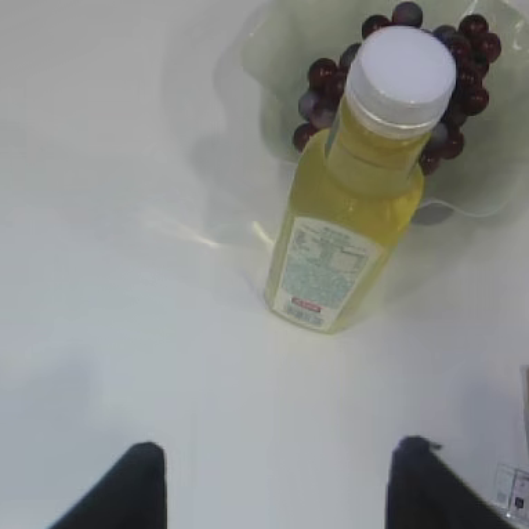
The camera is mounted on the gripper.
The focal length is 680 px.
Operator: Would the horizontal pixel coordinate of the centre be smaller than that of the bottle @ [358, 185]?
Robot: yes
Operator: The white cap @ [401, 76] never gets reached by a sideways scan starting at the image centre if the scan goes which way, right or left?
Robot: left
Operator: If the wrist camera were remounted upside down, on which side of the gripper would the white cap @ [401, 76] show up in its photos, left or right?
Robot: left
